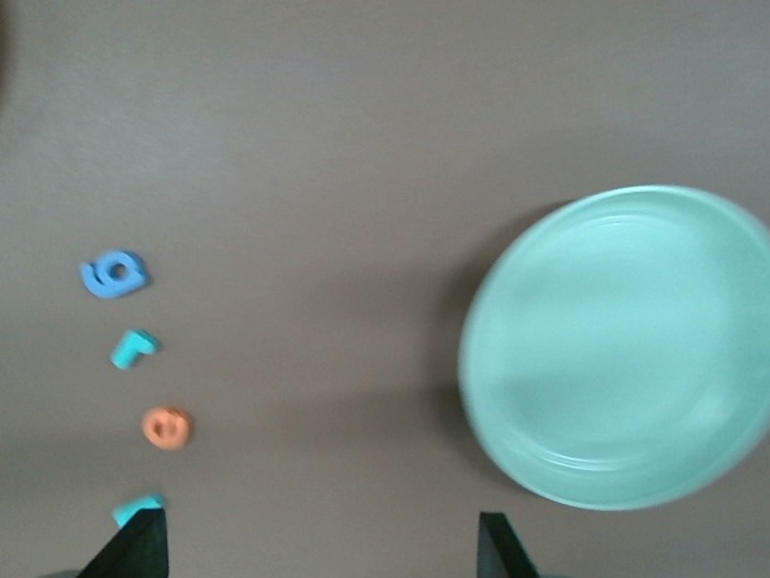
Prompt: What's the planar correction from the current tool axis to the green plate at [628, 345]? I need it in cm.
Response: right by 17.9 cm, then up by 3.1 cm

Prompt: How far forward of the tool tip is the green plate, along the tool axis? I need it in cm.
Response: 16.9 cm

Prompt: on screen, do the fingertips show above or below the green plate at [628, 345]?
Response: below

